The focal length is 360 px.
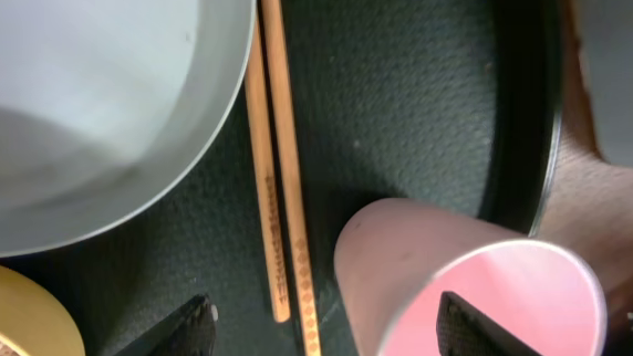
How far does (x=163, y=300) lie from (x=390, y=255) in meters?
0.112

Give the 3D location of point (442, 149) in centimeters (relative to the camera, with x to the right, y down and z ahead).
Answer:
(6.5, -1.5, 18.4)

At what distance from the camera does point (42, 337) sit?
0.438ft

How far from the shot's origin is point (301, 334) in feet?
0.619

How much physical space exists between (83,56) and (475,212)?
19.8 centimetres

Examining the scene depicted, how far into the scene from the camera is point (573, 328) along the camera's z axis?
0.393ft

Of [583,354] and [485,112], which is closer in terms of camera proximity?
[583,354]

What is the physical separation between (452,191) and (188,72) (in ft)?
0.463

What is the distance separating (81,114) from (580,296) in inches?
7.66

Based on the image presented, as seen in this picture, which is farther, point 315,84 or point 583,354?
point 315,84

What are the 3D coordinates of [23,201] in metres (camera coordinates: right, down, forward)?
(-0.114, 0.009, 0.142)

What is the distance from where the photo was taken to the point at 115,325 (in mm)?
167

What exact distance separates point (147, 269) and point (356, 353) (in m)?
0.120

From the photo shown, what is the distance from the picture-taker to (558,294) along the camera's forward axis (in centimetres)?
12.1

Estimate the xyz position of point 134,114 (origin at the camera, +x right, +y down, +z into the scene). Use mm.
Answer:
(-74, -26, 149)

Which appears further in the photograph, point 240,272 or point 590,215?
point 590,215

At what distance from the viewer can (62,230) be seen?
140 mm

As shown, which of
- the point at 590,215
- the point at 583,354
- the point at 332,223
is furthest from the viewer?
the point at 590,215

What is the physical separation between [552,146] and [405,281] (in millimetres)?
126

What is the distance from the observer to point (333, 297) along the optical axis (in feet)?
0.618

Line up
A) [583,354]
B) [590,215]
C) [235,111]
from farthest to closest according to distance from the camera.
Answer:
[590,215] → [235,111] → [583,354]

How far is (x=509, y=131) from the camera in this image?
0.187m

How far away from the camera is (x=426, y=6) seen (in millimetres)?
167
